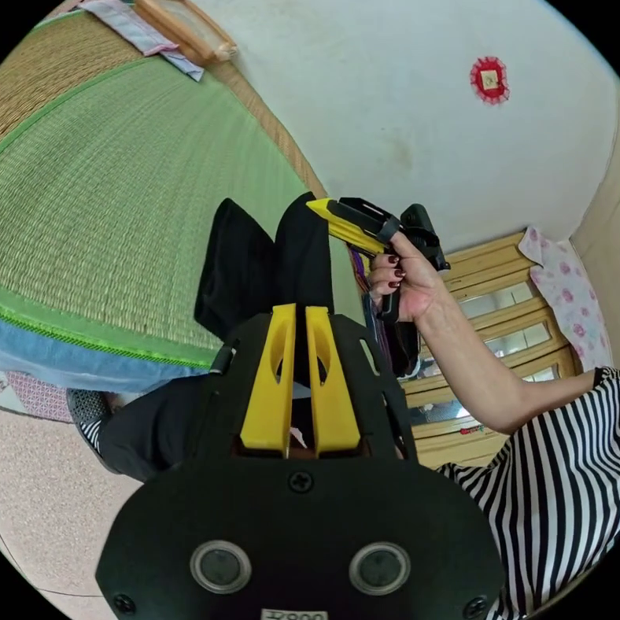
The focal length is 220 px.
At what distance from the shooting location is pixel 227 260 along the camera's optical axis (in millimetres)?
306

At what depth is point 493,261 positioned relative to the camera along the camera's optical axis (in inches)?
71.37

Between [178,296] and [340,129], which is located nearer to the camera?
[178,296]

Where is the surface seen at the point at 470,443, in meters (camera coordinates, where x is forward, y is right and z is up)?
(1.532, 1.525, -1.231)

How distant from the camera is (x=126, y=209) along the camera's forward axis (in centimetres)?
19.6

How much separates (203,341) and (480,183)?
80.42 inches

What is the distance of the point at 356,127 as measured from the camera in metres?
0.958

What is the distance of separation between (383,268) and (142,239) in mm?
309

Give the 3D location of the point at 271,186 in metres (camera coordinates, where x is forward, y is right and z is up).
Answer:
(0.620, -0.115, 0.385)

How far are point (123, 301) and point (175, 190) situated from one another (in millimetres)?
208

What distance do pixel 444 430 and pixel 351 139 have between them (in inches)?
95.44

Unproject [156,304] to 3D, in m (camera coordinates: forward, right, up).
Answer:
(0.213, -0.173, 0.007)

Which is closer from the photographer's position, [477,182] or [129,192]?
[129,192]

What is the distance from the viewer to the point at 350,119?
3.013ft

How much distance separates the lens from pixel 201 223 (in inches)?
12.48

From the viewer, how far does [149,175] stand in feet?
0.767

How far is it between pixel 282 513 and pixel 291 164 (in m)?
1.064

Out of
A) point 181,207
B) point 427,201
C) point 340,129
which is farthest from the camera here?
point 427,201

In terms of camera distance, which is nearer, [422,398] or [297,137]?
[297,137]

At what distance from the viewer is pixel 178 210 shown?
27.7 centimetres

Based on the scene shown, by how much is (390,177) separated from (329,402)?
1.610 meters

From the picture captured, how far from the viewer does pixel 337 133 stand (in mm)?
991

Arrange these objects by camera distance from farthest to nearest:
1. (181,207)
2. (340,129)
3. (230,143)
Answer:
(340,129), (230,143), (181,207)
